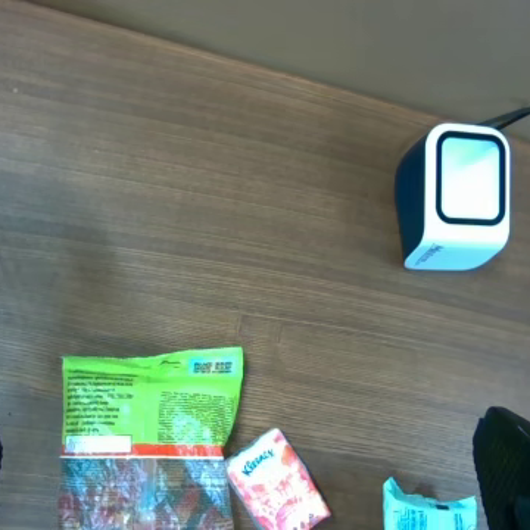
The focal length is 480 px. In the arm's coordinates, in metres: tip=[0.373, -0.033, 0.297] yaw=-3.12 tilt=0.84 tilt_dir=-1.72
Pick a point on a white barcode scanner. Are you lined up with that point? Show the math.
White barcode scanner: pixel (452, 174)
Where the gripper would land, going straight down: (164, 446)
Gap right in the image ≈ 0.241 m
Gap up in the image ≈ 0.230 m
Image right, in the arm's axes = (cos(yaw), sin(yaw)) = (cos(-3.12), sin(-3.12)) = (-1.000, -0.022)
Image up, in the arm's axes = (-sin(yaw), cos(yaw)) = (0.022, -1.000)
Move = gap right × image right + gap up × image up = 0.241 × (-1.000, -0.022) + 0.230 × (0.022, -1.000) = (-0.236, -0.235) m
Goal = tip + move = (0.373, -0.033) + (-0.236, -0.235) = (0.137, -0.268) m
Distance to move = √((-0.236)² + (-0.235)²) = 0.333 m
Lined up (within 0.02 m)? 0.333 ≥ 0.02, so no
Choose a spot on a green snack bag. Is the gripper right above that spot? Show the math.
Green snack bag: pixel (152, 405)
Where the gripper would land, going straight down: (164, 446)
Gap right in the image ≈ -0.010 m
Gap up in the image ≈ 0.029 m
Image right, in the arm's axes = (cos(yaw), sin(yaw)) = (cos(-3.12), sin(-3.12)) = (-1.000, -0.022)
Image up, in the arm's axes = (-sin(yaw), cos(yaw)) = (0.022, -1.000)
Move = gap right × image right + gap up × image up = -0.010 × (-1.000, -0.022) + 0.029 × (0.022, -1.000) = (0.011, -0.029) m
Goal = tip + move = (0.373, -0.033) + (0.011, -0.029) = (0.384, -0.062) m
Distance to move = √(0.011² + (-0.029)²) = 0.031 m
Lined up (within 0.02 m)? 0.031 ≥ 0.02, so no
